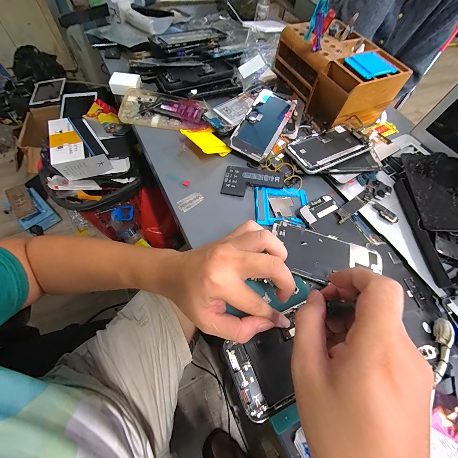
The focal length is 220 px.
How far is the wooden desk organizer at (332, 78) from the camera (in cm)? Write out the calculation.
Opposite edges: (280, 33), (386, 108)
Physical size: about 25.6 cm
Size in pixels = sqrt((386 - 280)^2 + (108 - 33)^2) = 130 px
Distance = focal length * physical size / size in pixels = 220 * 25.6 / 130 = 43.3 cm
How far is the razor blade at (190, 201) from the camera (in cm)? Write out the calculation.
Opposite edges: (178, 208), (202, 195)
Physical size: about 4.3 cm
Size in pixels = sqrt((202 - 178)^2 + (208 - 195)^2) = 27 px
Distance = focal length * physical size / size in pixels = 220 * 4.3 / 27 = 35.0 cm
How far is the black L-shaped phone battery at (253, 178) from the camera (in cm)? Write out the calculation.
Opposite edges: (223, 179), (282, 187)
Physical size: about 9.8 cm
Size in pixels = sqrt((282 - 223)^2 + (187 - 179)^2) = 60 px
Distance = focal length * physical size / size in pixels = 220 * 9.8 / 60 = 35.9 cm
